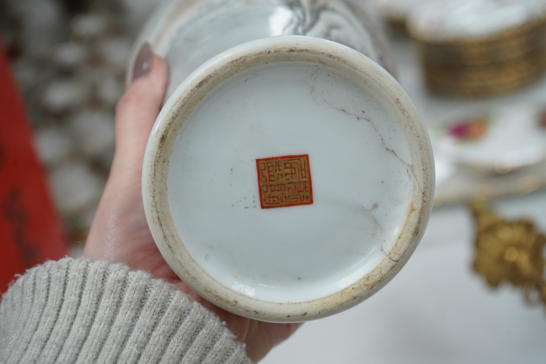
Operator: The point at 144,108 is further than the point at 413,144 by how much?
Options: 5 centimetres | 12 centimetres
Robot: 5 centimetres
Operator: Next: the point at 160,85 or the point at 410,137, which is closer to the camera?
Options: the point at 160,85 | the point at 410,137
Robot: the point at 410,137
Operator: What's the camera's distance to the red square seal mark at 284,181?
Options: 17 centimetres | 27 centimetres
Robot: 27 centimetres
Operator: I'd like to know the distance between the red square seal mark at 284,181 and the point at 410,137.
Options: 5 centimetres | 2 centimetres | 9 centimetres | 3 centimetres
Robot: 5 centimetres
